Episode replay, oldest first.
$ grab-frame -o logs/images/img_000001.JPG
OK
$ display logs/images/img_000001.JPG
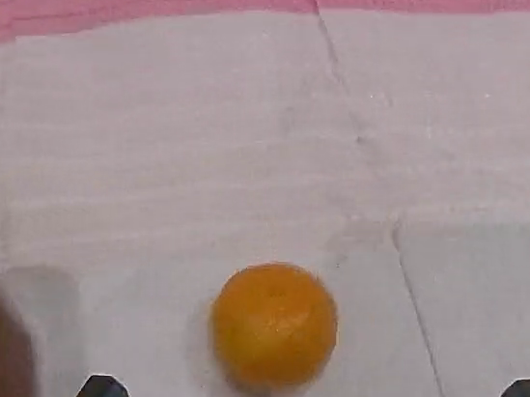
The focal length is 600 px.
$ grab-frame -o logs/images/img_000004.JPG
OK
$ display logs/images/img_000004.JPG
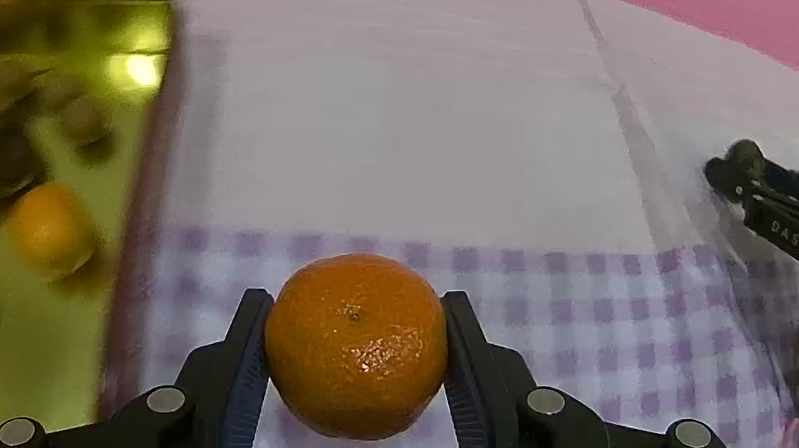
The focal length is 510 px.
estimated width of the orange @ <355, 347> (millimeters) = 38
